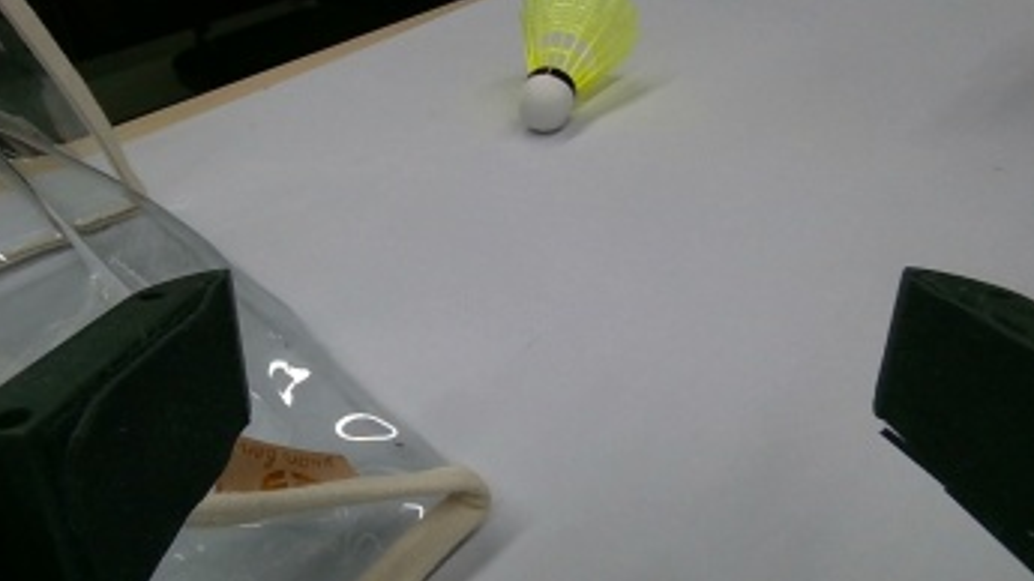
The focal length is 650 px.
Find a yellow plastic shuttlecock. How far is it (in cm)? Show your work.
Location: (579, 16)
Endpoints: (524, 48), (626, 51)
Span in the image = √((626 − 524)² + (51 − 48)²) = 102 px
True span ≈ 5.5 cm
Distance = focal length × true span / span in the image = 650 × 5.5 / 102 = 35.0 cm
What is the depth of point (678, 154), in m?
0.293
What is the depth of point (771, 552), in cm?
14.3
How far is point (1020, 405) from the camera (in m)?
0.061
